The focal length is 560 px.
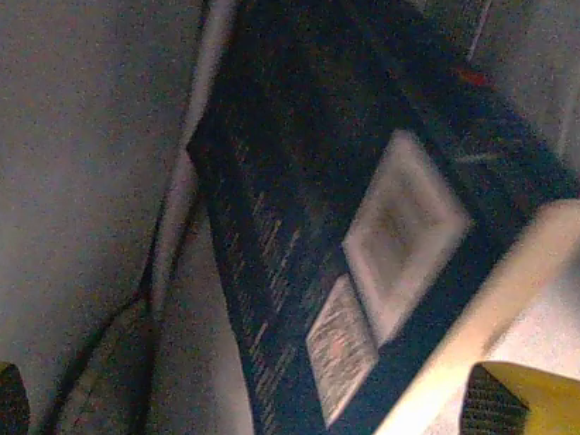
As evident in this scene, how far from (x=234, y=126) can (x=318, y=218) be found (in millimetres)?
78

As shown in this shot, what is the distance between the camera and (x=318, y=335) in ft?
0.49

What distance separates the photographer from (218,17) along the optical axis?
0.785ft

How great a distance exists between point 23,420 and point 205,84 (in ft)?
0.61

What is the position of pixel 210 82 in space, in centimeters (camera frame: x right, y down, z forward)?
(-3.6, -6.2, 25.1)

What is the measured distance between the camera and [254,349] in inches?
7.13

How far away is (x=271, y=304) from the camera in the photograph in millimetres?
175

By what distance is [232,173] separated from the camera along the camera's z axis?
0.22 metres

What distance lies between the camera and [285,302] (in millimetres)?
167

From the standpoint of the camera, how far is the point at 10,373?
87 mm

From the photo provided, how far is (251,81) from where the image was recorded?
0.21 metres

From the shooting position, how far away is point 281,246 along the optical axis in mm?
175

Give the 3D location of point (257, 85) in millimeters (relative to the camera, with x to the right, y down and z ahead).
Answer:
(-12, -50, 209)

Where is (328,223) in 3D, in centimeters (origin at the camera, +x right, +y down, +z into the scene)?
(1.0, 0.2, 15.3)
